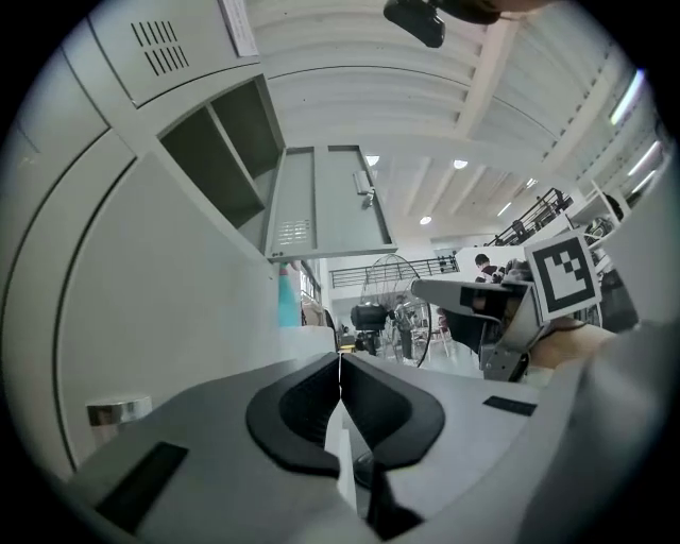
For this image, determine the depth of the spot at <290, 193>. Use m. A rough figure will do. Roughly 0.37 meters.
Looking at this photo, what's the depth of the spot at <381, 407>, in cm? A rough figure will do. The spot at <381, 407> sits about 6 centimeters away.
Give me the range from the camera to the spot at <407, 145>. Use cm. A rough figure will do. Close to 120 centimeters.
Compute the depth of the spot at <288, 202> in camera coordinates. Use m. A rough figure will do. It's 0.35 meters away.
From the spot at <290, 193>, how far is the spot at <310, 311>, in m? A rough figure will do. ~1.77 meters
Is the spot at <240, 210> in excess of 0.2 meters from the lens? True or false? true
